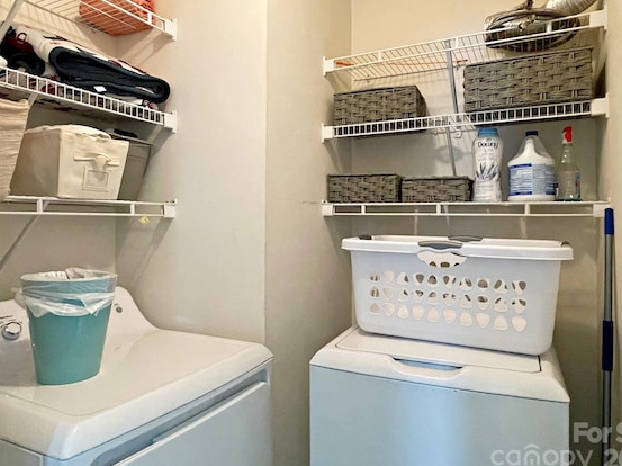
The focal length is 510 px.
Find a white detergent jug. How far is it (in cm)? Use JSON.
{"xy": [532, 171], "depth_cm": 165.8}
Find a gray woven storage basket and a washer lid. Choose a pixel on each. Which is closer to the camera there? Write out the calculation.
Gray woven storage basket: pixel (529, 80), depth ~ 163.0 cm
Washer lid: pixel (445, 366), depth ~ 144.2 cm
Comparison: 144.2 < 163.0
Answer: washer lid
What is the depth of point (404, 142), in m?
2.122
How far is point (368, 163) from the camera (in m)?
2.204
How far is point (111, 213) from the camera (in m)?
1.848
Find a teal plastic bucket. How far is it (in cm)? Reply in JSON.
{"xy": [68, 322], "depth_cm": 118.8}
